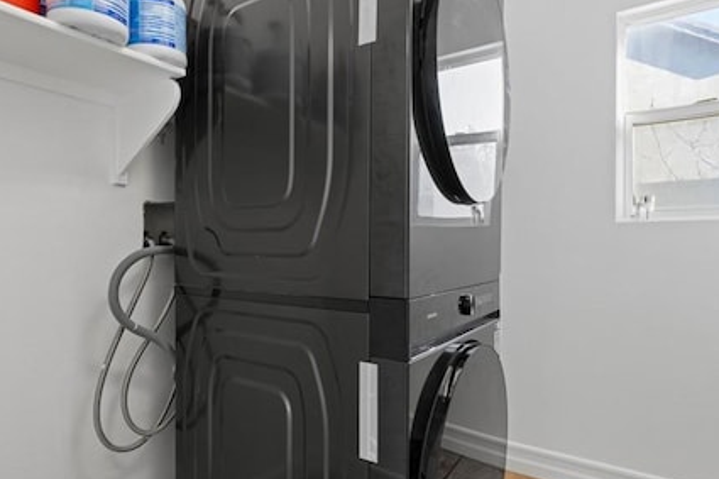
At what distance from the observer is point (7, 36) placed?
103cm

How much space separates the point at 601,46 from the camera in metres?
2.66

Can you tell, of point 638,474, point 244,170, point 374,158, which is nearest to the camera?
point 374,158

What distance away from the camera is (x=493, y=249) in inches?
65.9

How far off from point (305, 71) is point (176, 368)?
3.20 feet

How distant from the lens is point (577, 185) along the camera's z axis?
2682 mm

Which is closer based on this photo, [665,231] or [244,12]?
[244,12]

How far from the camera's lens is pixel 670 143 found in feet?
8.49

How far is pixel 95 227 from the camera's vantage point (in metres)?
1.40

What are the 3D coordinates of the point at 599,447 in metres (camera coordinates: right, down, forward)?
(1.19, 1.05, 2.56)

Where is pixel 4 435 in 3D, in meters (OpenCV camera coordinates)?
(-0.94, 0.52, 1.18)

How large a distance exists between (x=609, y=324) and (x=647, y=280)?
0.90 feet

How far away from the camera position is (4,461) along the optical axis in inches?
46.3

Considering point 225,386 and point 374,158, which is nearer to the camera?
point 374,158

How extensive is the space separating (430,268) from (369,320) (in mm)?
201

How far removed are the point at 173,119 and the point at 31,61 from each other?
1.47 feet

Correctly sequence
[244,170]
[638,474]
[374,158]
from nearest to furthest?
[374,158]
[244,170]
[638,474]

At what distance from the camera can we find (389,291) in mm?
1049

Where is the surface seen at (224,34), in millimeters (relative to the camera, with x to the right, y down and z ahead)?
(-392, -584, 1361)

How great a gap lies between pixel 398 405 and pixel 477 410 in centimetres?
37

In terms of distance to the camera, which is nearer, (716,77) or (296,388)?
(296,388)

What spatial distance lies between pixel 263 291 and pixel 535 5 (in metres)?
2.46

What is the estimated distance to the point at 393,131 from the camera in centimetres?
106
